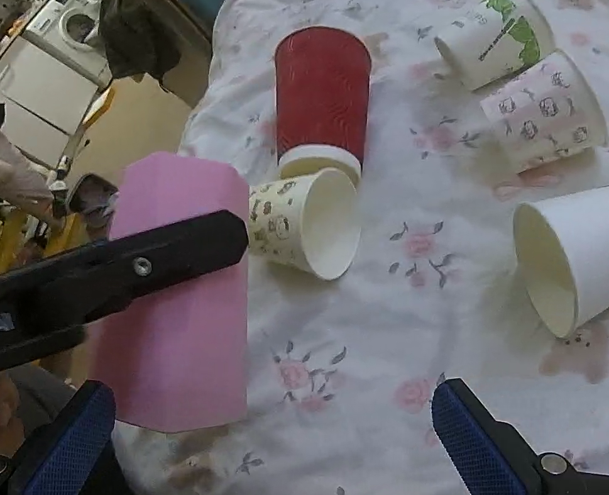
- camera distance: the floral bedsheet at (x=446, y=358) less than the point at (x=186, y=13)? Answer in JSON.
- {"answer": true}
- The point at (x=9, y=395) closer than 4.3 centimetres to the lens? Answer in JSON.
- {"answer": false}
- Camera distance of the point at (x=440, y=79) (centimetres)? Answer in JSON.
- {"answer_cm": 29.1}
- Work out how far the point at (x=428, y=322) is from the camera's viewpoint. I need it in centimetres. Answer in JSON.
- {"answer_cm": 22.2}
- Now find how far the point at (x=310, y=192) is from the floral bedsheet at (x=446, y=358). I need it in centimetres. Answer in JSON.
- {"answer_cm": 12.5}
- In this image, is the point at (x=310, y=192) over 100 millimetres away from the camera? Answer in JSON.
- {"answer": true}
